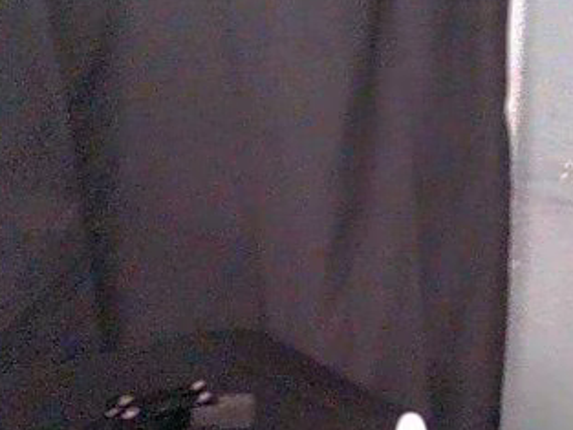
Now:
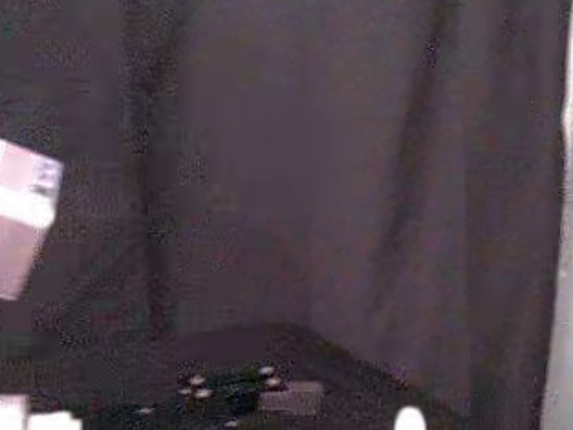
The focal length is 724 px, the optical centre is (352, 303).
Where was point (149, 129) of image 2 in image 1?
[87, 138]
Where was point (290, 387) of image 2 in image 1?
[222, 400]
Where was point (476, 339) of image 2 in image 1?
[433, 333]
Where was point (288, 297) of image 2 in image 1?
[241, 300]
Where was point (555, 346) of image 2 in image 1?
[511, 336]
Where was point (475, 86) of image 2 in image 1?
[417, 81]
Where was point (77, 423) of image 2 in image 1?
out of view
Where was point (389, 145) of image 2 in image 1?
[333, 144]
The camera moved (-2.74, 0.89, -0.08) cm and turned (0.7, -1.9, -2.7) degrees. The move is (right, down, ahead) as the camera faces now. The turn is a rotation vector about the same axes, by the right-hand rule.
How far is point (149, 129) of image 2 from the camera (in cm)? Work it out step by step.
Match in image 1: (87, 138)
Lens distortion: small
With the camera's turn undone = (87, 138) rotated by (-0.7, 1.9, 2.7) degrees = (122, 138)
Shift in x = 122 - 149 = -27 px
Pixels from centre = 122 - 352 = -230 px
Depth = (focal length * move right - pixels from centre * move ahead) / shift = (724 * (-2.74) - (-230) * (-0.08)) / (-27) = (-1983.76 - 18.4) / (-27) = -2002.16 / (-27) = 74.2 cm
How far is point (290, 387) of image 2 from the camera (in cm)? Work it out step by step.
Match in image 1: (222, 400)
Lens distortion: small
With the camera's turn undone = (222, 400) rotated by (-0.7, 1.9, 2.7) degrees = (242, 403)
Shift in x = 242 - 290 = -48 px
Pixels from centre = 242 - 352 = -110 px
Depth = (focal length * move right - pixels from centre * move ahead) / shift = (724 * (-2.74) - (-110) * (-0.08)) / (-48) = (-1983.76 - 8.8) / (-48) = -1992.56 / (-48) = 41.5 cm
